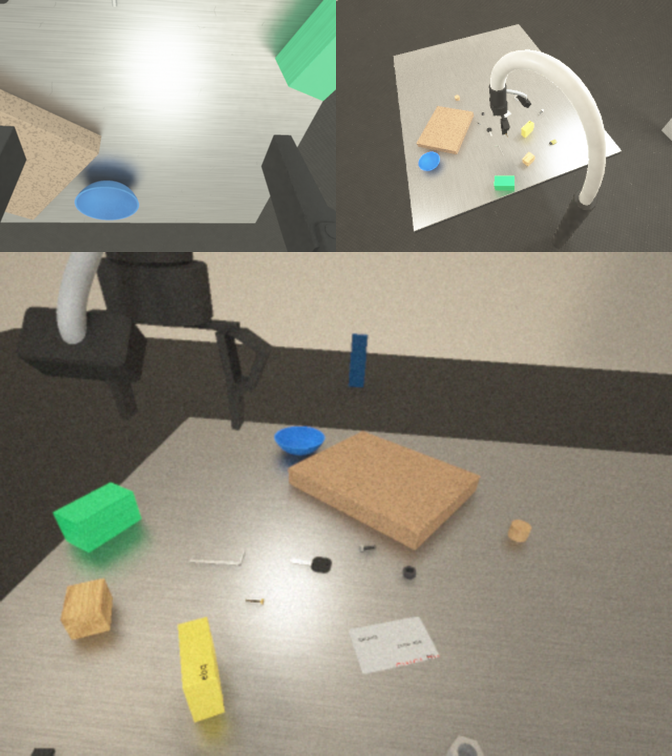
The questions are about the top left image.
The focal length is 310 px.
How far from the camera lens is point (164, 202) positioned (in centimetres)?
54.7

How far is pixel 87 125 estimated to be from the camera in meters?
0.407

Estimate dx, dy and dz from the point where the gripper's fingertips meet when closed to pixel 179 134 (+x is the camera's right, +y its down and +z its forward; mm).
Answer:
(25, 3, 296)

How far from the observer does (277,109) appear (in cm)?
39.8

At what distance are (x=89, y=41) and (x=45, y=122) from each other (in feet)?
0.386

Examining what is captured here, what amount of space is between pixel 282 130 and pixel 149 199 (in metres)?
0.248

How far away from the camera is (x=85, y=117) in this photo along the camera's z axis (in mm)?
396

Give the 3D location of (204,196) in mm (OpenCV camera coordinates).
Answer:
(61, 120, 538)

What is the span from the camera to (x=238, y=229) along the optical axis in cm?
244.3

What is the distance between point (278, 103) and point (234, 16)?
136 mm

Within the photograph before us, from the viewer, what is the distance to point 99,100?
0.377 m

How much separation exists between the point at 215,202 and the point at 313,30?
13.54 inches

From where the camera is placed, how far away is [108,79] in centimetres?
35.6

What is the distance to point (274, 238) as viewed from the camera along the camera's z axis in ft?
8.457

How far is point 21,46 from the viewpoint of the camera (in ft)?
1.057

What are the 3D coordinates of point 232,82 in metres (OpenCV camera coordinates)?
(0.074, -0.050, 0.365)

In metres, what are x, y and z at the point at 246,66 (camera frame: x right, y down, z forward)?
(0.087, -0.066, 0.349)

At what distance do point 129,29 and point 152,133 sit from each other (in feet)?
0.507

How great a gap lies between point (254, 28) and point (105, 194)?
0.347 m
